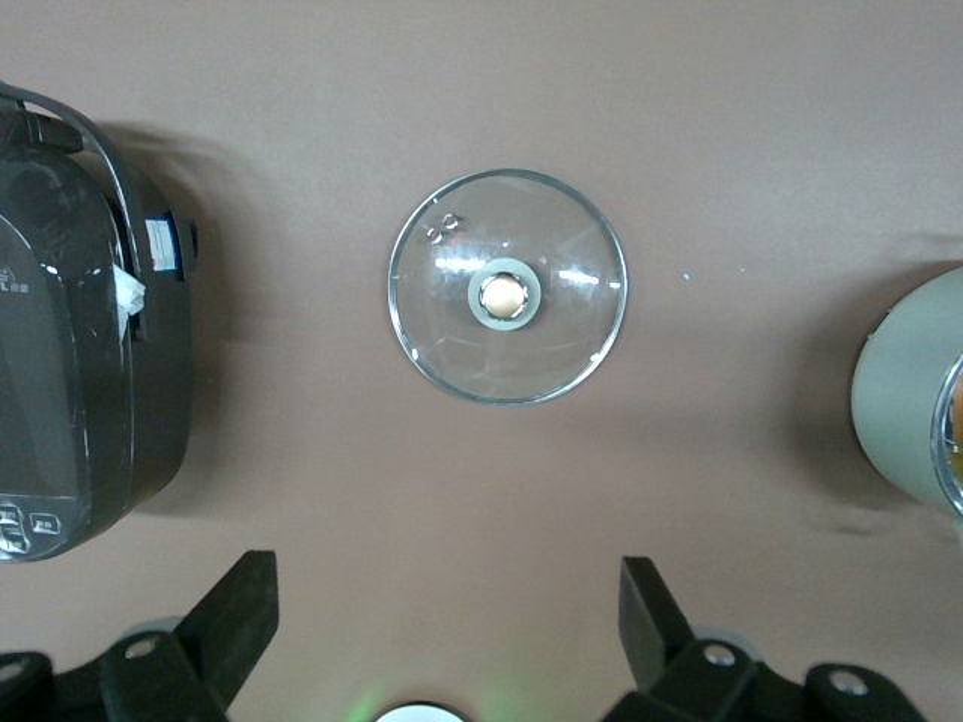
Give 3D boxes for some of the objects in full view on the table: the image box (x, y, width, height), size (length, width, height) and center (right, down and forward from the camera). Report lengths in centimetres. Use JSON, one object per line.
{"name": "clear glass lid", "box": [388, 170, 239, 235], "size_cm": [23.4, 23.2, 5.6], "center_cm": [2.6, -6.5, 56.8]}

